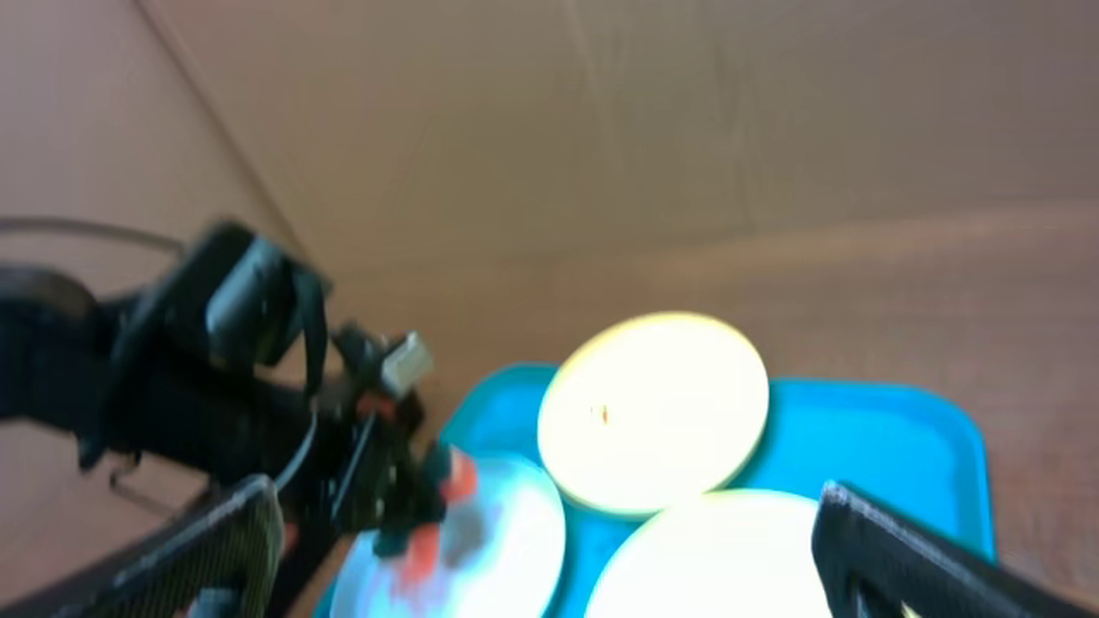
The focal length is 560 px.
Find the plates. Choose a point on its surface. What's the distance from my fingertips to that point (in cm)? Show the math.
Where the fingertips would meet: at (543, 511), depth ≈ 9.5 cm
Plates: at (655, 411), depth ≈ 46.0 cm
Ahead = object depth − fingertip depth = 46.0 − 9.5 = 36.5 cm
Right of the fingertips ≈ 9.1 cm
Down from the fingertips ≈ 5.1 cm
Straight-line distance = √(ahead² + right² + down²) = √(36.5² + 9.1² + 5.1²) = 38.0 cm
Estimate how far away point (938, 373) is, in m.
0.394
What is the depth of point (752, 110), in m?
0.553
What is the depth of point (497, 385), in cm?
56.4
